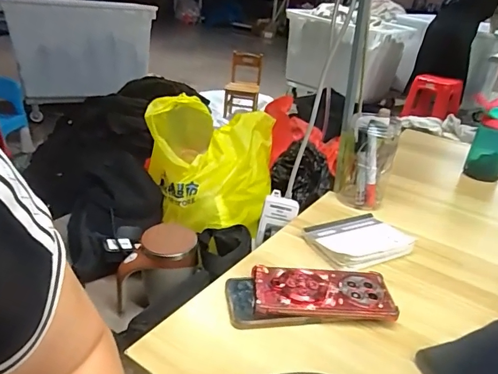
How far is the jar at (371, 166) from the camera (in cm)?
73.4
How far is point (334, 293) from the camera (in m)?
0.496
